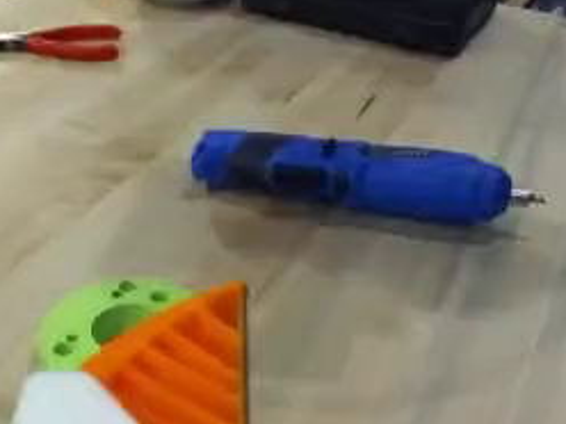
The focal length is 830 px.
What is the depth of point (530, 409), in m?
0.41
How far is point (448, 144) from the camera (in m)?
0.63
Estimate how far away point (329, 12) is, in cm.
80.4
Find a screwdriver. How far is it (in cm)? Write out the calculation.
Location: (395, 181)
Endpoints: (192, 153), (543, 200)
Size in the image = sqrt((543 - 192)^2 + (200 - 153)^2) = 354 px
Real size: about 23.6 cm
Depth = focal length * real size / size in the image = 830 * 23.6 / 354 = 55.3 cm
